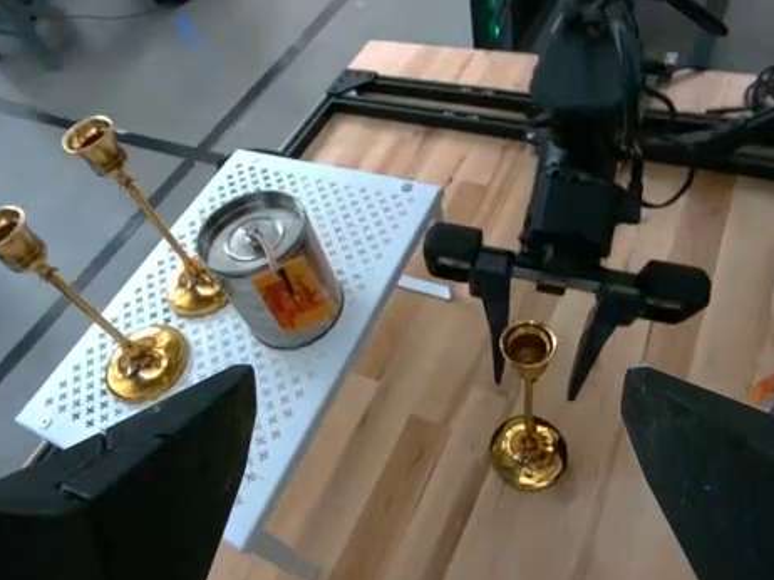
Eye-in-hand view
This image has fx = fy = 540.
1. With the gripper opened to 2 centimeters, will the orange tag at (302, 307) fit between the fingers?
nope
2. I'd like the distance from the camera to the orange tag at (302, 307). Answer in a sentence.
Judging by eye, the orange tag at (302, 307) is 34.9 centimeters from the camera.
